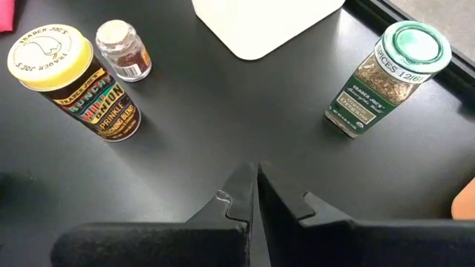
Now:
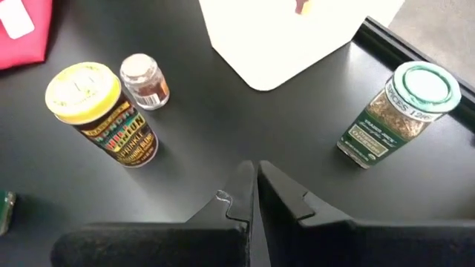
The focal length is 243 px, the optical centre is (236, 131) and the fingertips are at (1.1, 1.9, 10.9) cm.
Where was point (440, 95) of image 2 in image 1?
[431, 54]
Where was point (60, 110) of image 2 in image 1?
[24, 75]
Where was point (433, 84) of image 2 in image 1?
[424, 43]
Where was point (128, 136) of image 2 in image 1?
[107, 107]
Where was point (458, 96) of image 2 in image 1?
[448, 54]
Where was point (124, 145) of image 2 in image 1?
[102, 117]
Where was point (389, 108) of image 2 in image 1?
[378, 72]
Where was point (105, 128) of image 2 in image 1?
[78, 97]
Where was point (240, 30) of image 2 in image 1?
out of view
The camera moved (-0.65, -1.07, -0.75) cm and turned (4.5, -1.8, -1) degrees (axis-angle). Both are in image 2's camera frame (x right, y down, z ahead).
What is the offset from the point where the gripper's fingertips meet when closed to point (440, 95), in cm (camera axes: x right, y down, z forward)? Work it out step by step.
In image 1: (431, 54)
Lens distortion: small
Corrected for the turn = (431, 54) rotated by (-4.5, 1.8, 1) degrees = (441, 76)
Disparity in y = 76 - 95 = -19 px
Pixels from centre = 76 - 131 = -55 px
Depth = (focal length * move down - pixels from centre * move ahead) / disparity = (243 * (-1.07) - (-55) * (-0.75)) / (-19) = (-260.01 - 41.25) / (-19) = -301.26 / (-19) = 15.9 cm
Right of the camera ~ 13.6 cm
Down from the camera ~ -2.4 cm
From the fingertips = (right, down, depth) - fingertips = (13.6, -2.4, 15.9) - (1.1, 1.9, 10.9) = (12.5, -4.3, 5.0) cm
If I closed now, would that point be between the fingertips? no
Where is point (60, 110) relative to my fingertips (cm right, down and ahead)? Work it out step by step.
In image 1: (24, 75)
Lens distortion: small
Corrected for the turn = (24, 75) rotated by (-4.5, 1.8, 1) degrees = (41, 93)
Disparity in x = 41 - 60 = -19 px
Pixels from centre = 41 - 236 = -195 px
Depth = (focal length * move right - pixels from centre * move ahead) / disparity = (243 * (-0.65) - (-195) * (-0.75)) / (-19) = (-157.95 - 146.25) / (-19) = -304.2 / (-19) = 16.0 cm
Right of the camera ~ -11.8 cm
Down from the camera ~ -1.4 cm
From the fingertips = (right, down, depth) - fingertips = (-11.8, -1.4, 16.0) - (1.1, 1.9, 10.9) = (-12.9, -3.3, 5.1) cm
If I closed now, would that point be between the fingertips? no
